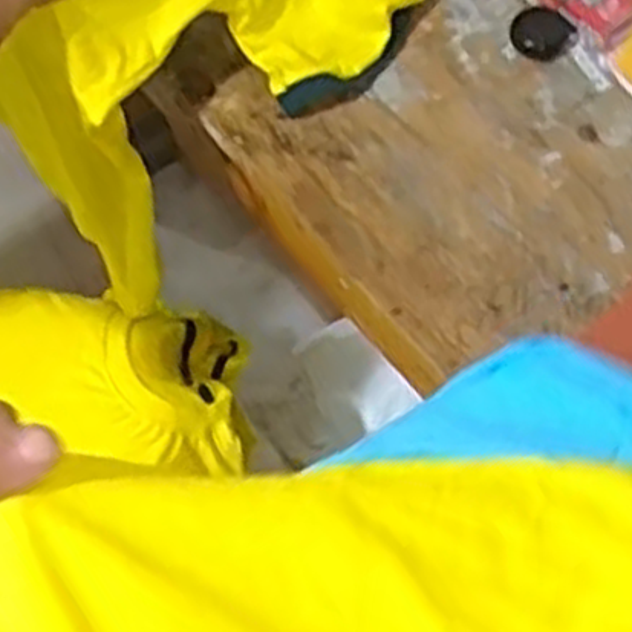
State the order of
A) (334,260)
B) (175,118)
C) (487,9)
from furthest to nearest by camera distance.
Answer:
(175,118) → (487,9) → (334,260)

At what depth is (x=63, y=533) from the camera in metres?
0.440

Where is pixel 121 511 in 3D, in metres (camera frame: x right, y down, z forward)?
(-0.078, 0.079, 0.452)

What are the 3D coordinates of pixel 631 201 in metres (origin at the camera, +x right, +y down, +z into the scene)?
(0.242, -0.088, 0.841)

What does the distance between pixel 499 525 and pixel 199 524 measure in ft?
0.505

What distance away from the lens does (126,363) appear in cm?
108.2

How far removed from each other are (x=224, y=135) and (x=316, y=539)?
462 mm

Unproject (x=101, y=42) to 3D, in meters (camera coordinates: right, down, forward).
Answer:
(-0.150, -0.192, 0.815)

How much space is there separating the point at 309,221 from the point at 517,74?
0.219 metres

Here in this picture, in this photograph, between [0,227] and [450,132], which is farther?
[0,227]

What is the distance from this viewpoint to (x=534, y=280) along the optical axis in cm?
81.0

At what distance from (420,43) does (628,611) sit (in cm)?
53.8

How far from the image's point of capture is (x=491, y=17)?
93.6 cm

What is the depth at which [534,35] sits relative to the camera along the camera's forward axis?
92.0cm

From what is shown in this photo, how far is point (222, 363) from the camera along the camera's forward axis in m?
1.142

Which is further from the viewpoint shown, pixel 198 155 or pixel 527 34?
pixel 198 155

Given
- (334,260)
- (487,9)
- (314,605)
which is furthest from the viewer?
(487,9)

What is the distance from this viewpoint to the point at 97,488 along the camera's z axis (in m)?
0.445

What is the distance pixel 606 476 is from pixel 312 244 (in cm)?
35.7

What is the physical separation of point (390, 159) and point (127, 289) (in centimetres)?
28.4

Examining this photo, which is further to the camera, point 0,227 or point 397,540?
point 0,227

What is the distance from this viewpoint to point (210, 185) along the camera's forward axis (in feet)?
6.120

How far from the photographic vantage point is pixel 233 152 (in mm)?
883
